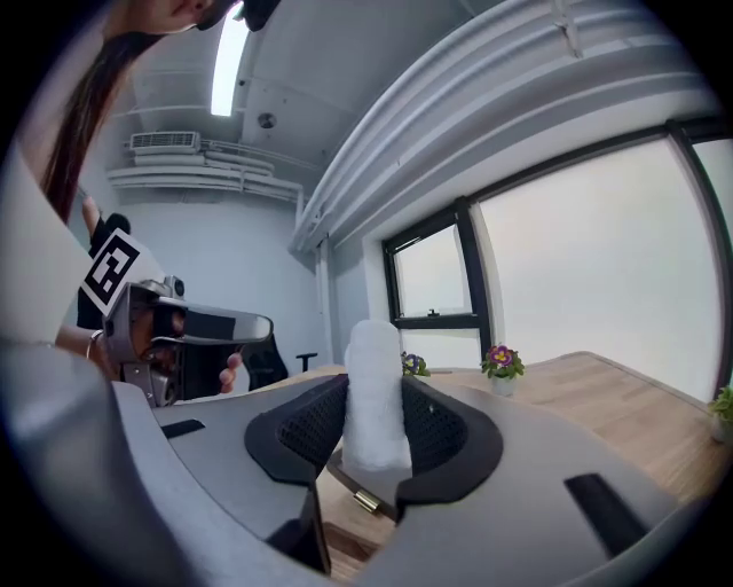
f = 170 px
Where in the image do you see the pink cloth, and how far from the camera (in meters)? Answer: The camera can't see the pink cloth from here.
